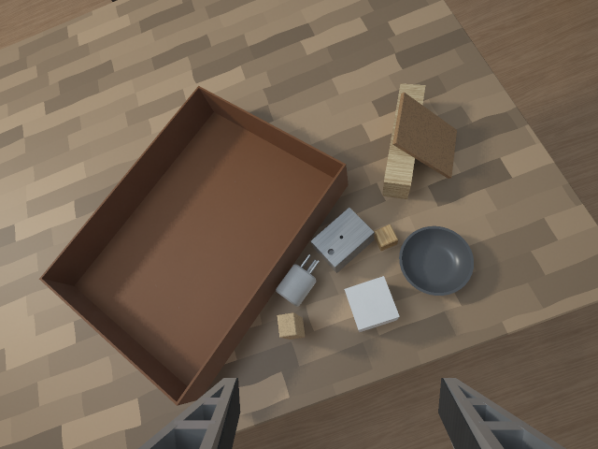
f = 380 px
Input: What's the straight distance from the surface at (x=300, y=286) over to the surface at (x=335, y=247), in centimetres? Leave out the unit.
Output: 6.0
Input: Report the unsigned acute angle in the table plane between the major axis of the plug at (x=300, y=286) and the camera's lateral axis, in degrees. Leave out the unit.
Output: 53
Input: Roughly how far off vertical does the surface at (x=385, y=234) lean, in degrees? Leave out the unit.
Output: 90
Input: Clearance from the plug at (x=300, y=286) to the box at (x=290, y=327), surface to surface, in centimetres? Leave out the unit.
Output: 1.2
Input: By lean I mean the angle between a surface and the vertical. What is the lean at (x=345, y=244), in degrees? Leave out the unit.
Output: 90
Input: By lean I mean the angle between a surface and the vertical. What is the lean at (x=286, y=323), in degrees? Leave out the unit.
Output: 90
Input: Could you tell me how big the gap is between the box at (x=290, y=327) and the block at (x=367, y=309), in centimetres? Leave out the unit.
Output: 5.7
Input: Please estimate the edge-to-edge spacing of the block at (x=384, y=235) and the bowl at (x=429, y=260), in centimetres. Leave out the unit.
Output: 0.7
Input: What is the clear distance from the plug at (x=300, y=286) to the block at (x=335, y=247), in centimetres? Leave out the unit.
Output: 0.7
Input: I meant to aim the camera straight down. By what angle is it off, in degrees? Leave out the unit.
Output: 21
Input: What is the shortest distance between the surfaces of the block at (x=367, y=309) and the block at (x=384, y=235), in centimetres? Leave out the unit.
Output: 3.8
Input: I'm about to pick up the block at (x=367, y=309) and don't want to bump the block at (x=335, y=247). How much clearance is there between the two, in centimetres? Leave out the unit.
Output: 2.8
